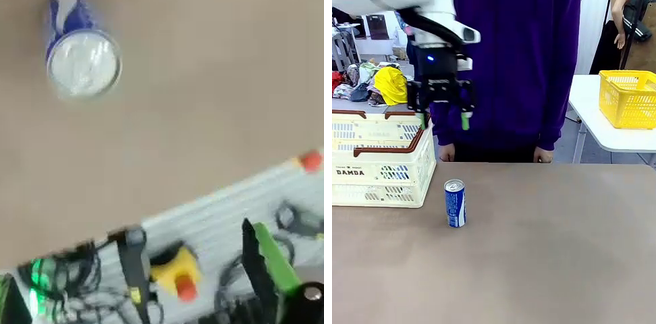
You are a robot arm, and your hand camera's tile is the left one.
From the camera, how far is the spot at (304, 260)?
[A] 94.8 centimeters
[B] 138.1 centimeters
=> A
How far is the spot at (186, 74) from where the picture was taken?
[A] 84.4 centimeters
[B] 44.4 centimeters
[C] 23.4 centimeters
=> B
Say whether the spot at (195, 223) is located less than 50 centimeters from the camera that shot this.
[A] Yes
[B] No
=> B
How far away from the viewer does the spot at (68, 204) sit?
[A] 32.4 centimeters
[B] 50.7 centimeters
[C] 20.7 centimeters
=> B
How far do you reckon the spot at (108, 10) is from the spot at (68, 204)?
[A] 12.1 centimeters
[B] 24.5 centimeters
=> B
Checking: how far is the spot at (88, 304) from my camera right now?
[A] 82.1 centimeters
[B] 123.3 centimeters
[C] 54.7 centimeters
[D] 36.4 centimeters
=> A
